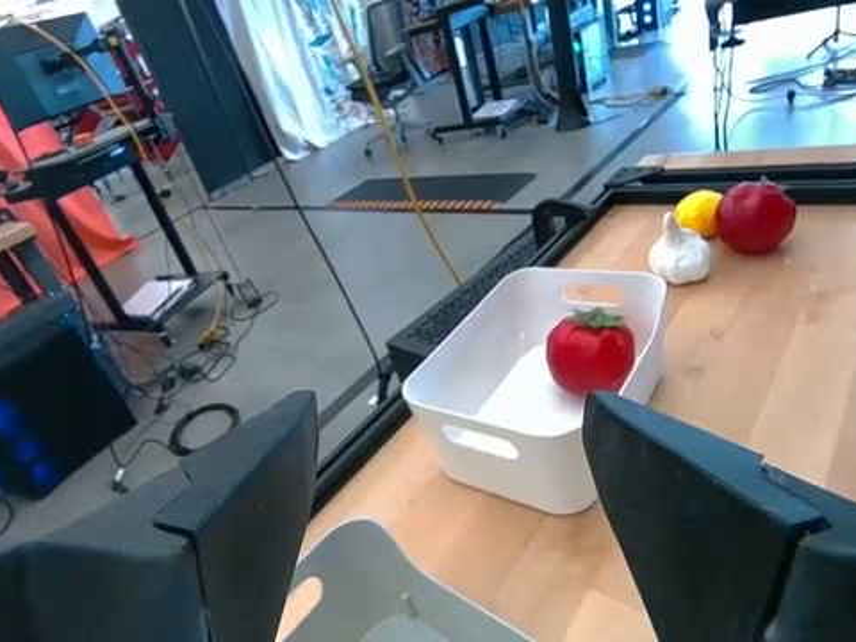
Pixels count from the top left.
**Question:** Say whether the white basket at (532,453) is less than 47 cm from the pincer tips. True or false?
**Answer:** True.

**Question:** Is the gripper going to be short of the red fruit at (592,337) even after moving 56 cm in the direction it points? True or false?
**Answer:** False.

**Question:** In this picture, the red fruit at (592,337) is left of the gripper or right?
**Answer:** Right.

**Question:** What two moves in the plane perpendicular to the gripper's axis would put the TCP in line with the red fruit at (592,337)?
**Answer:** Right by 12.7 cm / down by 9.4 cm.

